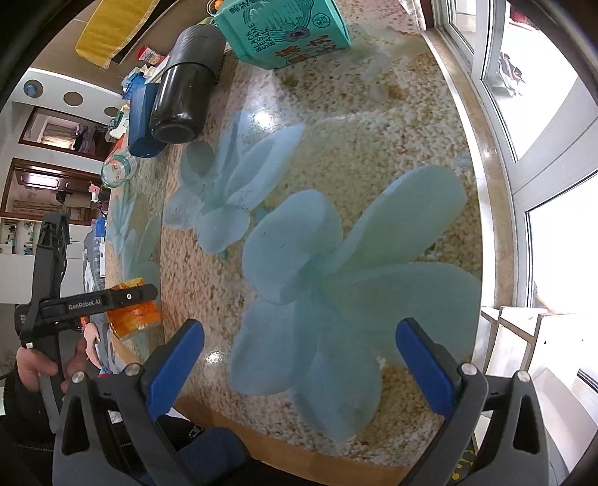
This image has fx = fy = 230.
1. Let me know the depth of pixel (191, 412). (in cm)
23.5 centimetres
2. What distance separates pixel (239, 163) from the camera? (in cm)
19.9 centimetres
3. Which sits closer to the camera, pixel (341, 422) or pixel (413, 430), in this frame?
pixel (413, 430)
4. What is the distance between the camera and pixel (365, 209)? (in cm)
14.7 centimetres
